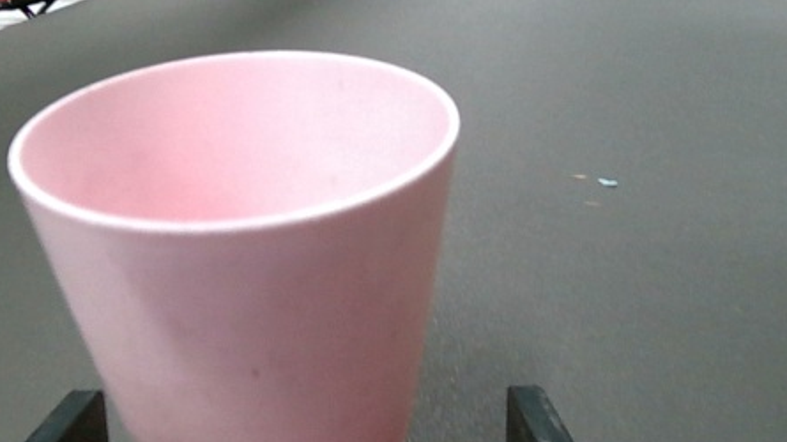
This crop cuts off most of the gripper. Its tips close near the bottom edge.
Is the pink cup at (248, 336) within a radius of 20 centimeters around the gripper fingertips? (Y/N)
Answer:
Y
